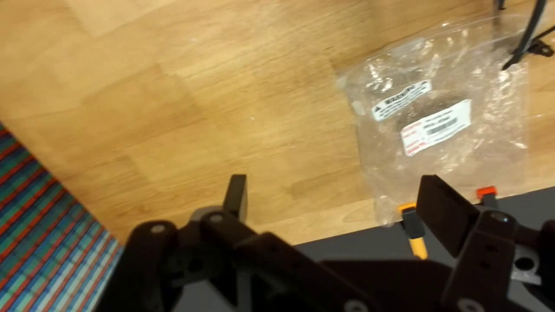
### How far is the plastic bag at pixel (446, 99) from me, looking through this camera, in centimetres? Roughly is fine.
43 cm, roughly.

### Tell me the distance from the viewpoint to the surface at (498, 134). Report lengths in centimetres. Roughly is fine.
The depth is 47 cm.

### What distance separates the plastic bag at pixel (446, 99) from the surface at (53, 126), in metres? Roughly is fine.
Around 0.58 m.

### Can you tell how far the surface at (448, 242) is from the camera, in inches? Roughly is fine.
It's about 5 in away.

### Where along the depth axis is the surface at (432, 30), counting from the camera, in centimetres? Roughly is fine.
The depth is 39 cm.

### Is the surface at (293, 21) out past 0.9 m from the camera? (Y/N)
N

